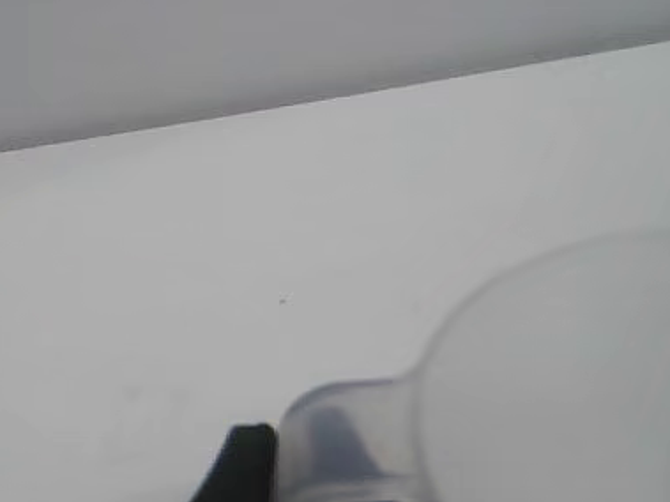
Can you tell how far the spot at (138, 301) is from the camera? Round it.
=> 25cm.
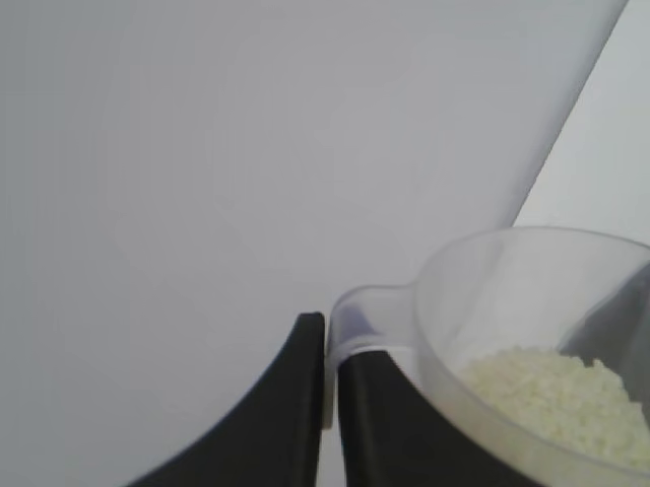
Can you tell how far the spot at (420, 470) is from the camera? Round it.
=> 6cm.
